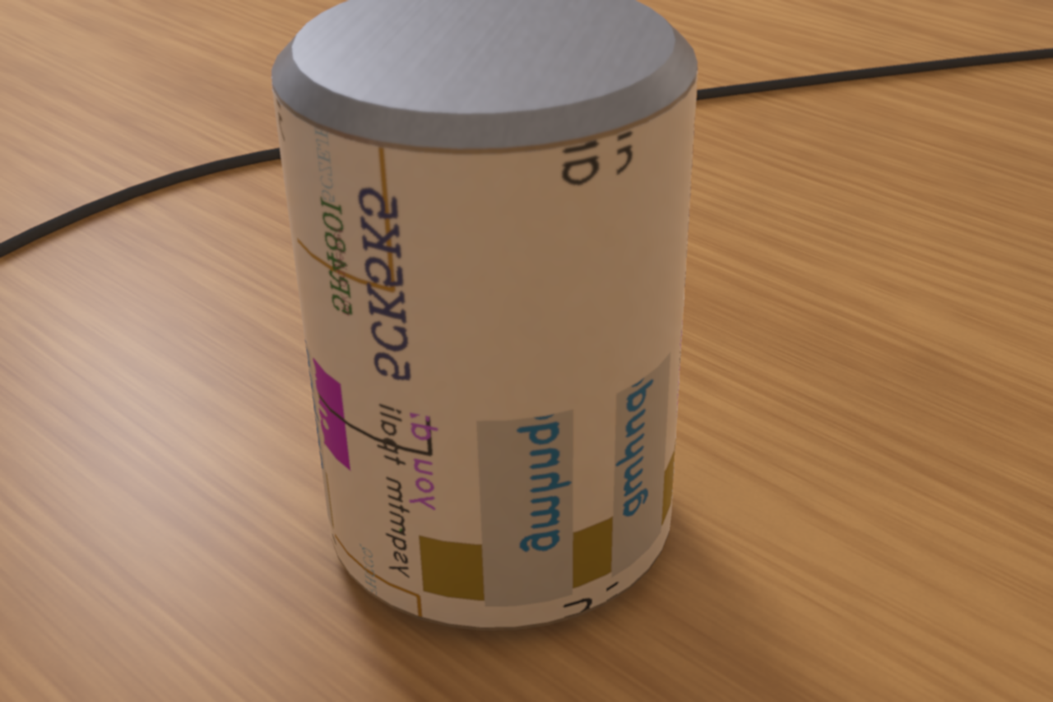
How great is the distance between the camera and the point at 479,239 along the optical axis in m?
0.208

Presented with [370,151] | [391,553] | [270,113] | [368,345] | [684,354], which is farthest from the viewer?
[270,113]

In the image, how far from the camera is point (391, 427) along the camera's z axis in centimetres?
23.4

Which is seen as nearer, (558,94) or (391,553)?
(558,94)

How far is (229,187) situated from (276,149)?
0.025 metres

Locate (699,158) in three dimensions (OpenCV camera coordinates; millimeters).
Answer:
(58, -65, 441)

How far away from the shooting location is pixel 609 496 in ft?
0.806

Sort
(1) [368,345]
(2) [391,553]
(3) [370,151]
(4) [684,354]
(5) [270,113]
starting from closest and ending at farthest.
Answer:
(3) [370,151] → (1) [368,345] → (2) [391,553] → (4) [684,354] → (5) [270,113]

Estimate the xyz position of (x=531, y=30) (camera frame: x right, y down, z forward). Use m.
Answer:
(0.001, -0.056, 0.230)

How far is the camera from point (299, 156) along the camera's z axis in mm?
217

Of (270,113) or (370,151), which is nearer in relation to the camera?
(370,151)

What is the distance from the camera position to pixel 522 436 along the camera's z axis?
23.0cm

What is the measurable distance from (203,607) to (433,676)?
0.052 m

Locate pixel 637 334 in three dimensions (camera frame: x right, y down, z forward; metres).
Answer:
(0.019, -0.003, 0.230)

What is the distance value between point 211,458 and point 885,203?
0.736 ft

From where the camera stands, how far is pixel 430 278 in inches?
8.38

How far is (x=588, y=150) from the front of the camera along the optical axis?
204mm

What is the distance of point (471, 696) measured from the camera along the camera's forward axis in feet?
0.810

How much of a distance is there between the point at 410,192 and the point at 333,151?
1.5 cm

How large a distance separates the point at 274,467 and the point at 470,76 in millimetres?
127

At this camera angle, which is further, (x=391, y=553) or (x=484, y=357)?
(x=391, y=553)

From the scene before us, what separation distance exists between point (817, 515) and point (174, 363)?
16.8 cm

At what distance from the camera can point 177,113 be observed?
1.574 ft
